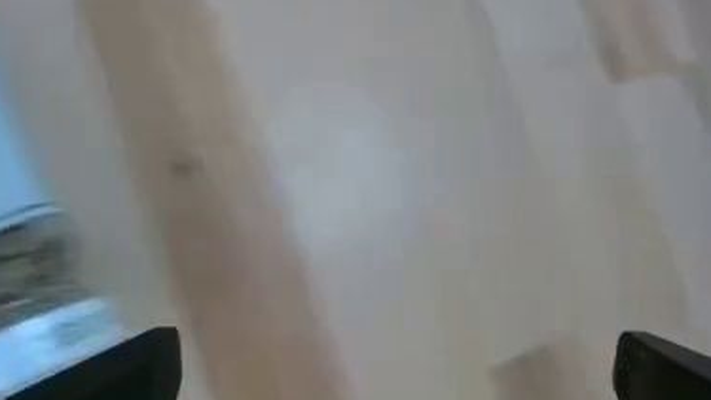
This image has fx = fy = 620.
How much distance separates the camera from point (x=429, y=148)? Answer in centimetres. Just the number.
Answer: 21.4
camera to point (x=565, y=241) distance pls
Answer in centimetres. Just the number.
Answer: 22.5
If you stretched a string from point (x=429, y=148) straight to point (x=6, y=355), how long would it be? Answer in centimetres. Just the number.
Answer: 14.2
